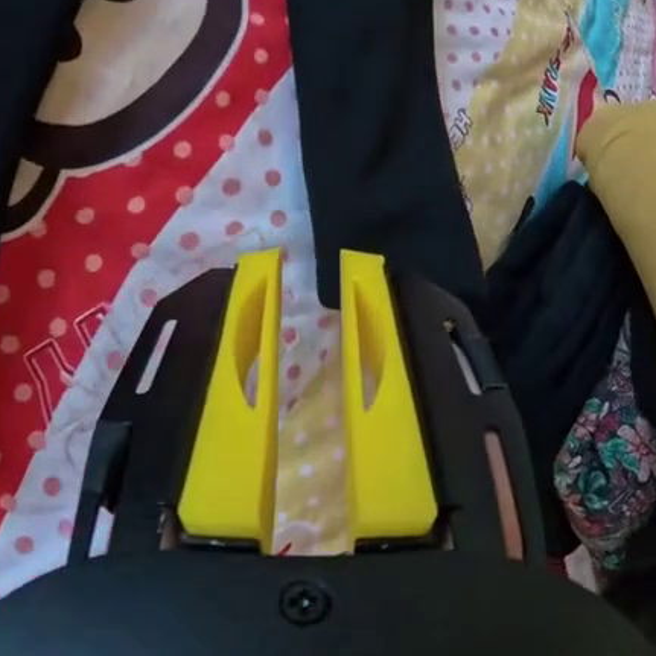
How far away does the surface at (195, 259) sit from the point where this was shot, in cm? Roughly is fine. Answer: 17 centimetres.
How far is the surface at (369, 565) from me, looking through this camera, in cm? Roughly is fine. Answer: 5 centimetres.
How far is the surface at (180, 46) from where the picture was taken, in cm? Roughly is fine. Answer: 14 centimetres.
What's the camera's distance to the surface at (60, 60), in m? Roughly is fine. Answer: 0.12 metres.
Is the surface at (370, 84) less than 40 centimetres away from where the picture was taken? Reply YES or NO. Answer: YES.
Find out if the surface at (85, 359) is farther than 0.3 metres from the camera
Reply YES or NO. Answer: NO.
